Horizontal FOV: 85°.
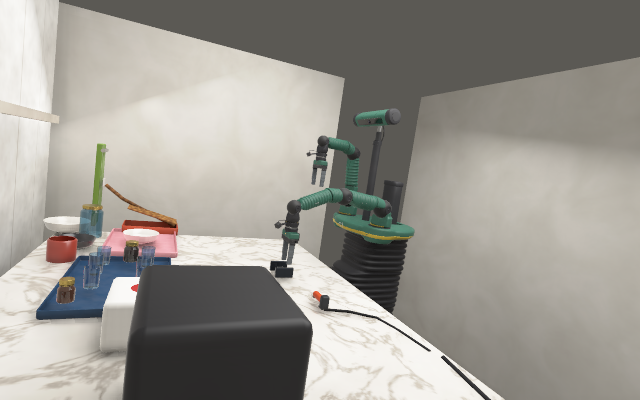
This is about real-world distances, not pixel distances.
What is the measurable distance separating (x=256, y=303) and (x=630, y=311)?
2.14 meters

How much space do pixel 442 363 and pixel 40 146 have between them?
2506 millimetres

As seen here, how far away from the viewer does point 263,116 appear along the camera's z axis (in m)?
2.96

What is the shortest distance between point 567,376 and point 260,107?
2.82 m

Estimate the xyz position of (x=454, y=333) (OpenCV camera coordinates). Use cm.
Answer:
(110.2, 109.4, 286.6)

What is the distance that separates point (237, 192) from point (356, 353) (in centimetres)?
209.1

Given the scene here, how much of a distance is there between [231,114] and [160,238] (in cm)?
121.0

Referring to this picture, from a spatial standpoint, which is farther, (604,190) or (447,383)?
(604,190)

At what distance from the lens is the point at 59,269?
1.45 metres

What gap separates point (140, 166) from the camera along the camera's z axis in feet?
8.66

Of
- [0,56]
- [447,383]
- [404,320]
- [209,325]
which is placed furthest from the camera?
[404,320]

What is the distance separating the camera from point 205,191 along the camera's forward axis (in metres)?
2.86

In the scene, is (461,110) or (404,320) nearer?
(461,110)

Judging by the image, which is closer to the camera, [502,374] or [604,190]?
[604,190]

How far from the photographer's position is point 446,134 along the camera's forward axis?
3150 mm

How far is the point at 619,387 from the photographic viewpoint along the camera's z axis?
1.85 meters

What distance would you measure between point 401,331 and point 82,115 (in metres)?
2.52

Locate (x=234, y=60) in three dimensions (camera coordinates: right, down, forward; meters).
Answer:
(-0.684, -1.117, 2.800)

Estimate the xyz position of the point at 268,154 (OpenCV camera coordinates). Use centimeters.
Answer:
(-44.5, -39.3, 302.2)

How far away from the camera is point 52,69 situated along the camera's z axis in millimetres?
2236

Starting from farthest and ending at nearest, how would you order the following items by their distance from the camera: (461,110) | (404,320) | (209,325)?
(404,320) > (461,110) > (209,325)

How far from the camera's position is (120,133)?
8.392 feet

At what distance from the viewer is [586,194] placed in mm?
2071
